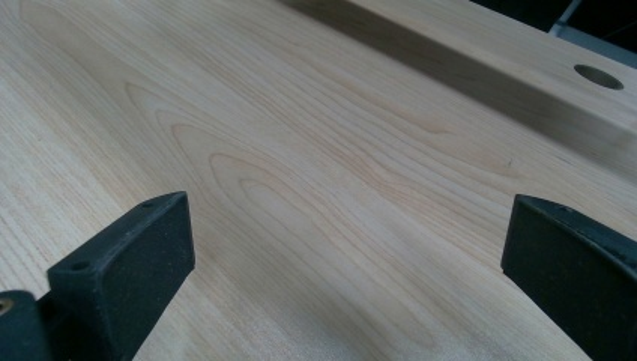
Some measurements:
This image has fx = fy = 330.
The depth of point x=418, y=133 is 32.4 centimeters.
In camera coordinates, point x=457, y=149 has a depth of 31.6 centimeters.
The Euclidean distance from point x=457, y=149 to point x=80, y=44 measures 38.8 centimeters.
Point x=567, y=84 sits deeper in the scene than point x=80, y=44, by 15.0 centimeters.
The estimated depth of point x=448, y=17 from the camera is 59.1 centimeters.
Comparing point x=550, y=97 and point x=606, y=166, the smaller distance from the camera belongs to point x=606, y=166.
